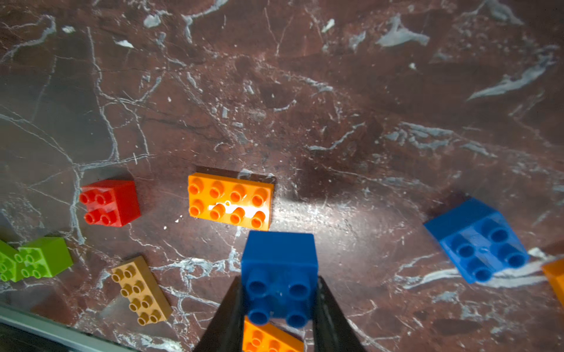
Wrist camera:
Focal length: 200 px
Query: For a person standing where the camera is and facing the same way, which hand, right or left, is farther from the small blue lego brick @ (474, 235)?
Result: left
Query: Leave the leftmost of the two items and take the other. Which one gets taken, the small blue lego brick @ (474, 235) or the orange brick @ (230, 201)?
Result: the small blue lego brick
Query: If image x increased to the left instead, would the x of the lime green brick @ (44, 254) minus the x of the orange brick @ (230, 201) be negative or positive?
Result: positive
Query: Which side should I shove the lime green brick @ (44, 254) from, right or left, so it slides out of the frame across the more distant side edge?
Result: left
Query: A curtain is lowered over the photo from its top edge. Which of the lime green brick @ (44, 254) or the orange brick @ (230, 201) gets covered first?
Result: the orange brick
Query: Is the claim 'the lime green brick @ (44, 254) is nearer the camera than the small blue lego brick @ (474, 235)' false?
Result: yes
